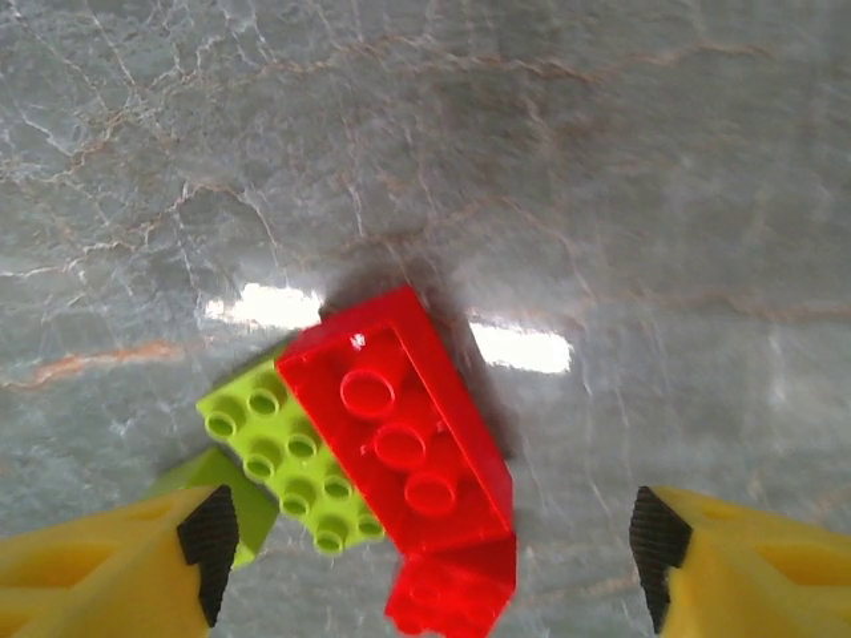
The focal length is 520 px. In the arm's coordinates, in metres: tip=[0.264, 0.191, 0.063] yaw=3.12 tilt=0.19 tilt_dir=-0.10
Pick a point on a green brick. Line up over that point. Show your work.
Green brick: pixel (253, 415)
Where the gripper would land: (457, 412)
Error right in the picture ~ -0.057 m
Error up in the picture ~ -0.013 m
Picture right, in the arm's axes = (cos(yaw), sin(yaw)) = (cos(3.12), sin(3.12)) = (-1.000, 0.022)
Picture up, in the arm's axes = (-sin(yaw), cos(yaw)) = (-0.022, -1.000)
Move = error right * picture right + error up * picture up = -0.057 * (-1.000, 0.022) + (-0.013) * (-0.022, -1.000) = (0.057, 0.012) m
Target = tip + move = (0.264, 0.191) + (0.057, 0.012) = (0.321, 0.203) m
Distance to move = sqrt(0.057**2 + 0.012**2) = 0.058 m
Already lined up (within 0.02 m)? 0.058 >= 0.02, so no
